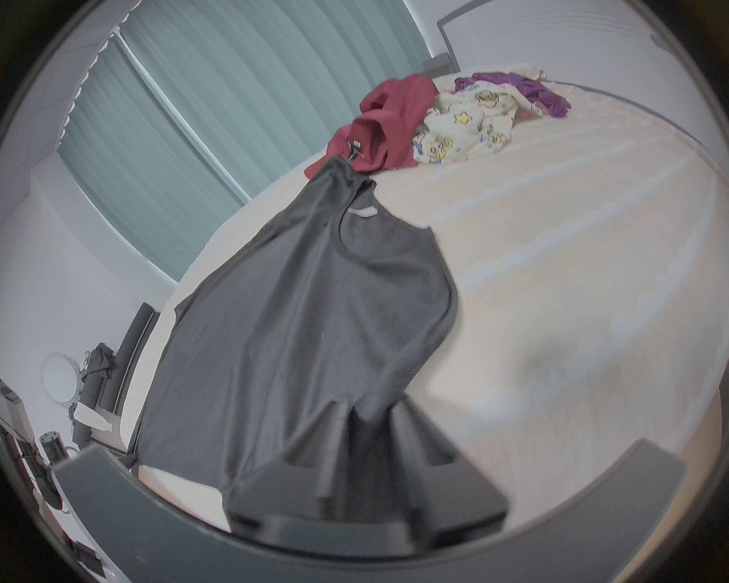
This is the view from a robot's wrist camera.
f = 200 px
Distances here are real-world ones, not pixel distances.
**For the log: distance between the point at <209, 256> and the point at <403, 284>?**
93.8 centimeters.

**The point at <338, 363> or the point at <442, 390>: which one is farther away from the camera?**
The point at <338, 363>.

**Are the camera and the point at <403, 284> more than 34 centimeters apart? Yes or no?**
No.

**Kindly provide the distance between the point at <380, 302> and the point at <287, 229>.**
25.1 centimeters.

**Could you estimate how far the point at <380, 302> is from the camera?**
14.2 centimeters.

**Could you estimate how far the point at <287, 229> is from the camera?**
31.5 centimeters.

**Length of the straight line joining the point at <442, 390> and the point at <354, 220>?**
20.0 centimeters.

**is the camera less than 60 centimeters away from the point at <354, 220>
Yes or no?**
Yes.

